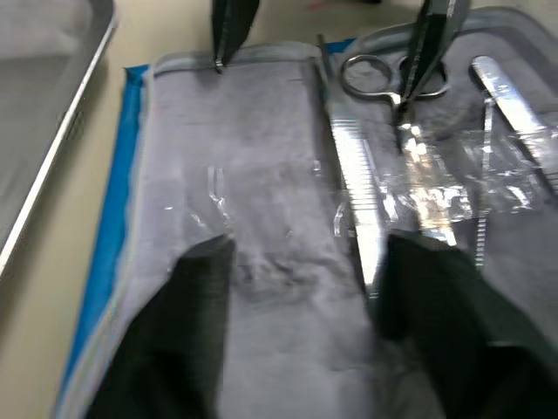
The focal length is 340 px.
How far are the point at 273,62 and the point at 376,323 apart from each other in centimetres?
11.4

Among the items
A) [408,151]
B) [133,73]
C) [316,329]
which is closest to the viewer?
[316,329]

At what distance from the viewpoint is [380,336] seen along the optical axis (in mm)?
86

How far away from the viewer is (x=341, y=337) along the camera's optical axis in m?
0.087

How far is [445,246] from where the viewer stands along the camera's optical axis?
78 mm

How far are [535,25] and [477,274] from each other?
129 mm

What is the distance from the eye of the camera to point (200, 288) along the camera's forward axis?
0.230 ft

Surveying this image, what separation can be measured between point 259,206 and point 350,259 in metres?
0.032

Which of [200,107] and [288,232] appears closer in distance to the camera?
[288,232]

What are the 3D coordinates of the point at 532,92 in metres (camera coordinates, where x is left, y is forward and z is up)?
(-0.093, 0.124, 0.043)

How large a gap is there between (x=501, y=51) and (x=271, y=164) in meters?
0.108

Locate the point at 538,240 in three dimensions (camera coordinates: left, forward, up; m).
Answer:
(-0.073, 0.096, -0.009)

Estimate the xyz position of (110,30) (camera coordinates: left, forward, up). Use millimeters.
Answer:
(76, 152, 80)

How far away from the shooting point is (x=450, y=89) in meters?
0.131

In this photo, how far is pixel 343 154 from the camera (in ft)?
0.377

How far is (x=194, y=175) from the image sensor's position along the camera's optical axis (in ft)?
0.380

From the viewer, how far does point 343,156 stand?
0.376ft

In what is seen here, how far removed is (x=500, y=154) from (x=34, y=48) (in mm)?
208

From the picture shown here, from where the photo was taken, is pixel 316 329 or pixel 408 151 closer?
pixel 316 329

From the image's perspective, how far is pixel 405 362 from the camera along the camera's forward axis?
82 mm

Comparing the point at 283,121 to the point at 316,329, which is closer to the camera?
the point at 316,329

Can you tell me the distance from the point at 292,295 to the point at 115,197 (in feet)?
0.229

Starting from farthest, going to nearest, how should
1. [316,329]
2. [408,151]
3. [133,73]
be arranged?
[133,73] → [408,151] → [316,329]
